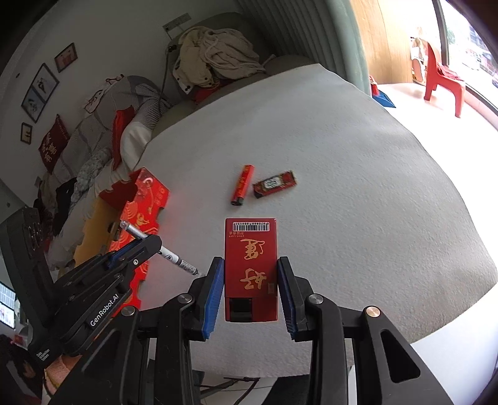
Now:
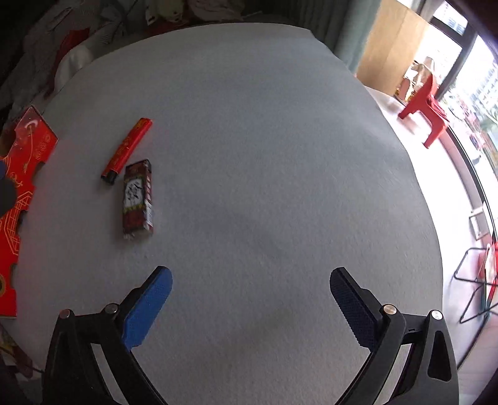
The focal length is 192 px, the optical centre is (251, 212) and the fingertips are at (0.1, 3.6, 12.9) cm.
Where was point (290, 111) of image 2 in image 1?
[331, 138]
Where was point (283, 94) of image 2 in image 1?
[323, 127]
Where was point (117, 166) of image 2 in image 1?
[242, 193]
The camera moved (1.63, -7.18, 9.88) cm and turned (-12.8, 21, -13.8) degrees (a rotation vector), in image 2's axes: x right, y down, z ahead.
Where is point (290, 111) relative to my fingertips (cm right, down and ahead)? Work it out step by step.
Match in image 1: (331, 138)
Lens distortion: too large to triangulate
Depth by eye ~ 21.3 cm
Right of the camera ~ 4.9 cm
Down from the camera ~ -12.5 cm
Offset = (right, down, depth) - fingertips = (4.9, -12.5, 21.3) - (0.1, 3.6, 12.9) = (4.8, -16.1, 8.4) cm
Between the fingers? no
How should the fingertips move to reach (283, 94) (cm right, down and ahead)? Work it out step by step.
Match in image 1: (323, 127)
Lens distortion: too large to triangulate
Depth by eye ~ 22.7 cm
Right of the camera ~ 4.5 cm
Down from the camera ~ -16.3 cm
Offset = (right, down, depth) - fingertips = (4.5, -16.3, 22.7) - (0.1, 3.6, 12.9) = (4.4, -19.9, 9.8) cm
Between the fingers? no
